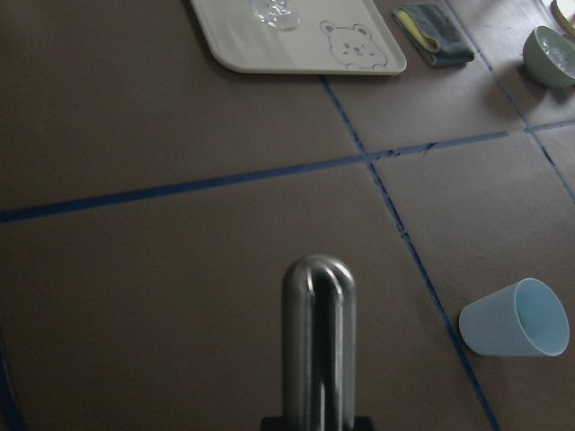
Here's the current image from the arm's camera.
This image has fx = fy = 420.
I want to know how far point column 36, row 185 is from the camera. Report lengths in mm. -> around 316 mm
Which one's nearer, point column 316, row 192 or point column 3, row 388? -> point column 3, row 388
Along the viewing direction, how far away is point column 148, row 380? Report lengths in mm. -> around 315 mm
Q: distance between point column 112, row 188 and point column 67, row 300? Report lengths in mm. -> around 94 mm
How far off is point column 112, row 188 from whoever took this picture? Report lengths in mm. -> around 341 mm
is point column 67, row 300 further away than 740 mm from cam -> no
